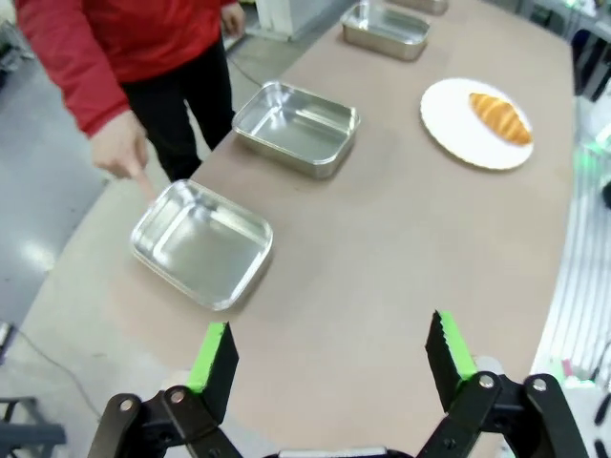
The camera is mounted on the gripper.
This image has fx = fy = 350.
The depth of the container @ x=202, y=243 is 19.4 in.
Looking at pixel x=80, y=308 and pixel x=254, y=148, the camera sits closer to pixel x=254, y=148.
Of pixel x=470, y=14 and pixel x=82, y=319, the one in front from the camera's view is pixel x=470, y=14.
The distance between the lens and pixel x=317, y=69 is 25.5 in.
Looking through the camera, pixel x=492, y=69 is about 25.2 in away.
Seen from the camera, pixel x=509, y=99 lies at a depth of 23.0 in.
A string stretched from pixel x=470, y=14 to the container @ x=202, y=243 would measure 35.5 in.
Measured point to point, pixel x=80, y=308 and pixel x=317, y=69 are 59.0 in apart.
